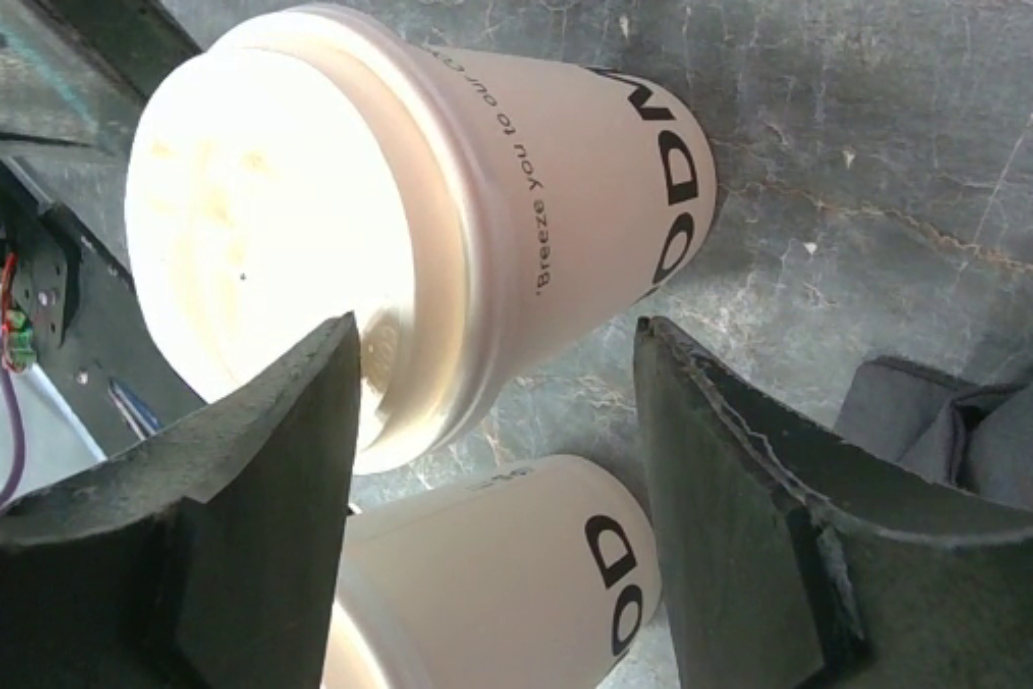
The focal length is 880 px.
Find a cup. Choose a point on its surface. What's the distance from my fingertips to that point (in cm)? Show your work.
Where the fingertips would meet: at (497, 335), depth: about 15.0 cm
Cup: at (459, 192), depth: about 14.2 cm
Ahead = object depth - fingertip depth = 14.2 - 15.0 = -0.8 cm
Right of the fingertips: about -0.6 cm
Down from the fingertips: about -2.4 cm
Distance = sqrt(ahead^2 + right^2 + down^2) = sqrt((-0.8)^2 + (-0.6)^2 + (-2.4)^2) = 2.6 cm
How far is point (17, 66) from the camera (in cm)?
17.7
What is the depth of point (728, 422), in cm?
9.6
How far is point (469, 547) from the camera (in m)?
0.214
